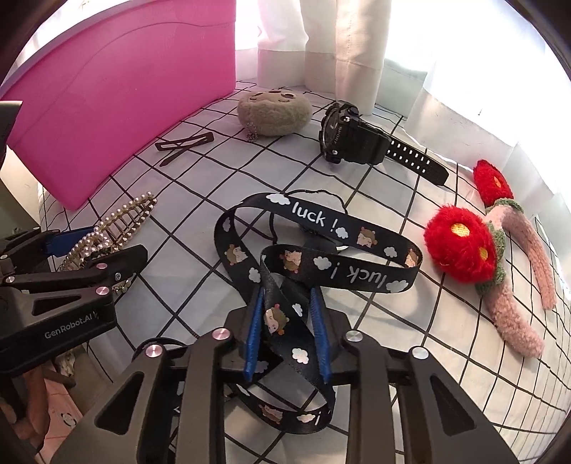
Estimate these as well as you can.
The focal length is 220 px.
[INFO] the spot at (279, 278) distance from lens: 4.9 in
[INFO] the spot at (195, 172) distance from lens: 7.1 in
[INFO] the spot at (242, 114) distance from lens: 7.3 in
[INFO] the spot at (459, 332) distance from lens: 4.4 in
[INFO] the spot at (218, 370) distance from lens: 2.4 in
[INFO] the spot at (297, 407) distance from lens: 3.8 in
